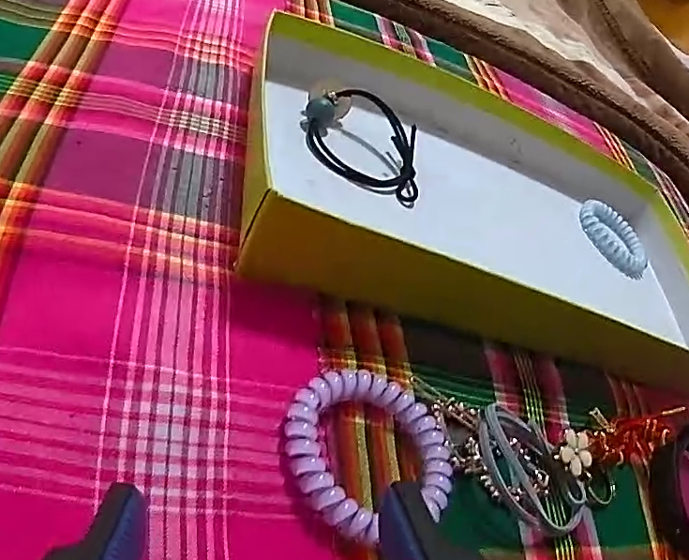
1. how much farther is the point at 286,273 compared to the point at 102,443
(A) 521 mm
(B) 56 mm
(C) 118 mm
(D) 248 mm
B
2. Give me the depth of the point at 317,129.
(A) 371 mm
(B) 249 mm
B
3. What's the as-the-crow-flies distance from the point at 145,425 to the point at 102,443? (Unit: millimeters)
12 mm
